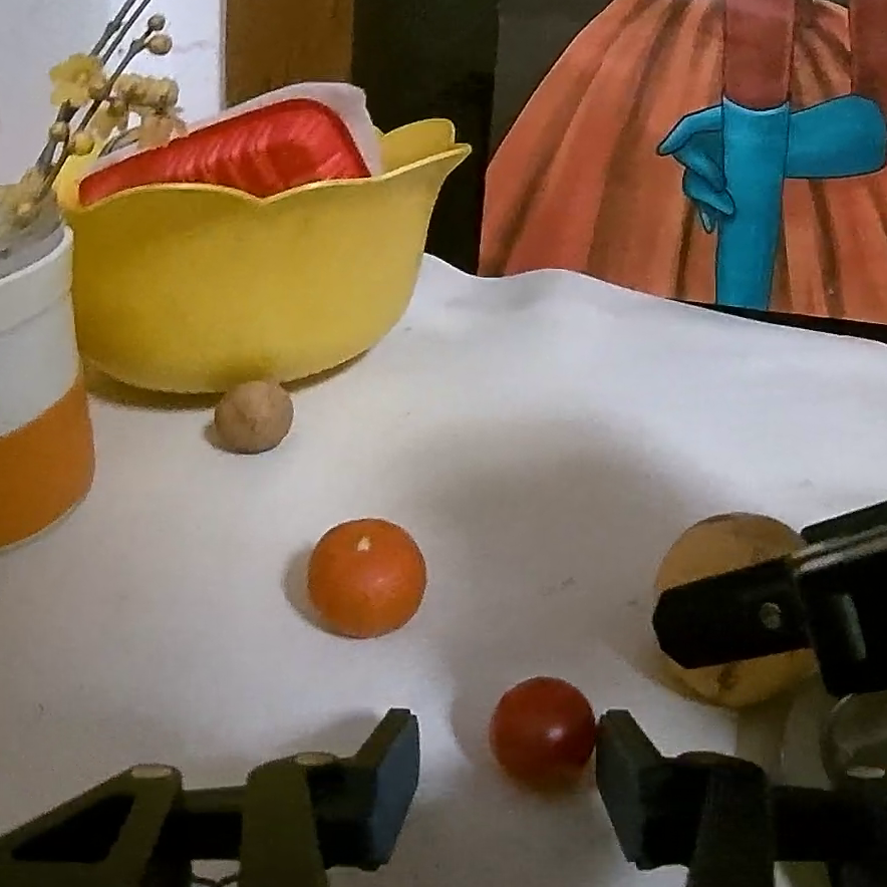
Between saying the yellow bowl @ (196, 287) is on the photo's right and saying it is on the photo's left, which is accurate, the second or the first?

the second

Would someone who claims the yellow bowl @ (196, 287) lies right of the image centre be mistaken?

yes

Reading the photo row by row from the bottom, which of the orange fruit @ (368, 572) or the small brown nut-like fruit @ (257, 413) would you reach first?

the orange fruit

